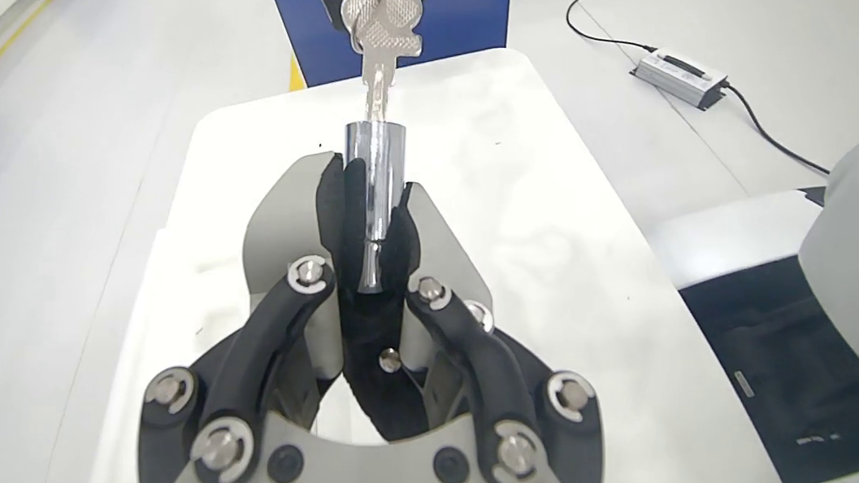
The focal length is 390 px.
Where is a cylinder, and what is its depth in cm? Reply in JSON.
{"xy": [378, 144], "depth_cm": 11.7}
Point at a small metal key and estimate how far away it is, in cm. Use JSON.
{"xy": [381, 10], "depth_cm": 13.6}
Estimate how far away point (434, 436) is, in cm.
6.3
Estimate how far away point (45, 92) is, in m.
2.200
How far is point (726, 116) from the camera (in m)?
1.243
